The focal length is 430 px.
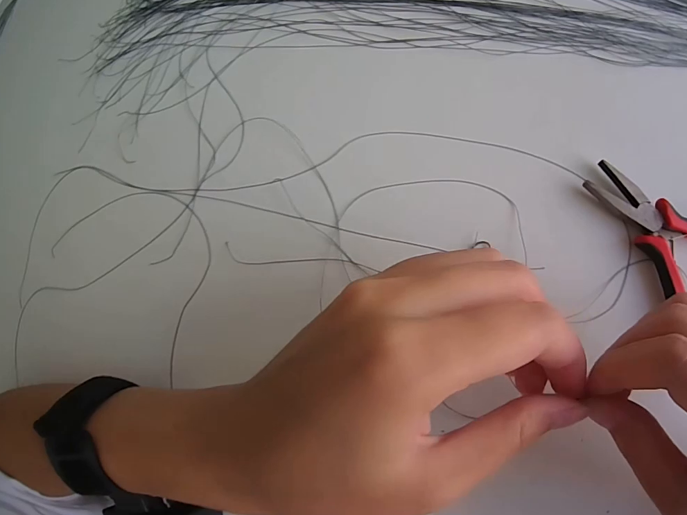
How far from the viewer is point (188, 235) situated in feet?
0.702

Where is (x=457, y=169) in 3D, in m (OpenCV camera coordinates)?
(0.052, -0.041, 0.188)

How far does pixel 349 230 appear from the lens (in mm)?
195

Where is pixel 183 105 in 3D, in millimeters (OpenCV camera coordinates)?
(-98, -85, 228)

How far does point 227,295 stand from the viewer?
20.4 cm

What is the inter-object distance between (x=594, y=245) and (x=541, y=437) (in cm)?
10.1

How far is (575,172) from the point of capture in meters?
0.174

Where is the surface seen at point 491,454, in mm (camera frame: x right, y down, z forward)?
(38, 56, 105)

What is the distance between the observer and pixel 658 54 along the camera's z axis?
0.173 meters

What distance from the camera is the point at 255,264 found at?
0.664 feet

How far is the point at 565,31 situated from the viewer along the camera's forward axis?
0.186 metres

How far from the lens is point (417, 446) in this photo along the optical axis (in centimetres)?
10.4

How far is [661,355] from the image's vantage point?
3.56 inches
